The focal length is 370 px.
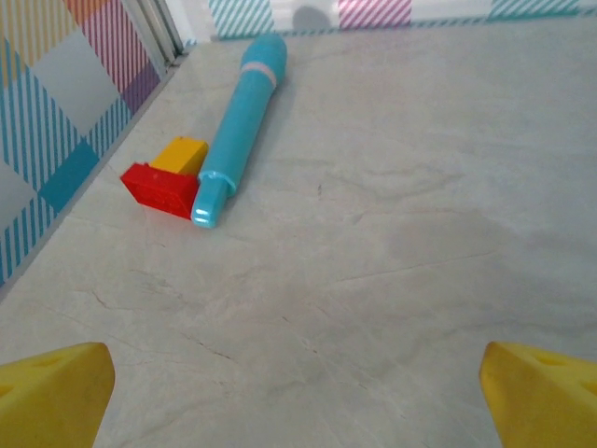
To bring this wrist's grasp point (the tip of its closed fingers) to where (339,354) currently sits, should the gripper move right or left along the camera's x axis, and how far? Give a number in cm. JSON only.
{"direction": "right", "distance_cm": 2.5}

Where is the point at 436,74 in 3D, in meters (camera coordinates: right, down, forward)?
(0.139, -0.147, 0.353)

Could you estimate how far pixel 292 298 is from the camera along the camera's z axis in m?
0.233

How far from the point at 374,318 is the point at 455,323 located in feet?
0.147

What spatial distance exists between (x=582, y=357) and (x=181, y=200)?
0.851 feet

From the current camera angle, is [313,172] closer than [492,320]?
No

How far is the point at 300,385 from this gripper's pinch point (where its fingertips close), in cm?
11.9

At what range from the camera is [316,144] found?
321 millimetres

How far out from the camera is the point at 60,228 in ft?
1.034

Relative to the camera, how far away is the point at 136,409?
0.208 metres

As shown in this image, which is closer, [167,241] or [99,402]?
[99,402]

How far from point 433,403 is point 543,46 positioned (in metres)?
0.356

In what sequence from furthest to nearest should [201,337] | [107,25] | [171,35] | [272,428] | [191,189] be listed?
[171,35] → [107,25] → [191,189] → [201,337] → [272,428]

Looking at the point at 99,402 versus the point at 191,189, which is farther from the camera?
the point at 191,189

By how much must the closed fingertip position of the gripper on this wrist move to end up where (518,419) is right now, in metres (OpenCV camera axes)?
(0.049, 0.008, -0.013)

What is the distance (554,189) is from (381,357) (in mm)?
169

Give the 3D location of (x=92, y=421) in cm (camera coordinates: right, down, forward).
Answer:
(-4.7, 4.6, 8.5)

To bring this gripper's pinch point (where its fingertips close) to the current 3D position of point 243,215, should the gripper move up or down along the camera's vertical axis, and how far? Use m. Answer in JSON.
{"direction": "up", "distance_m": 0.043}

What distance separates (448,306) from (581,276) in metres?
0.078

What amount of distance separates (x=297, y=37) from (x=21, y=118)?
316mm

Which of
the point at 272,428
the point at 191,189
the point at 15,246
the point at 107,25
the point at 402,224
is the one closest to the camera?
the point at 272,428

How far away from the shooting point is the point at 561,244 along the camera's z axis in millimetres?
222

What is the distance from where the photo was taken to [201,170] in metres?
0.284

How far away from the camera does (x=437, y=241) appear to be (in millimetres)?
239

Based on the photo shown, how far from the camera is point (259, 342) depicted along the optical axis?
21.9cm

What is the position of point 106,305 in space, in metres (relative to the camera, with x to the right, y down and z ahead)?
(-0.131, 0.057, 0.256)

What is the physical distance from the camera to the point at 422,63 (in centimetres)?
36.9
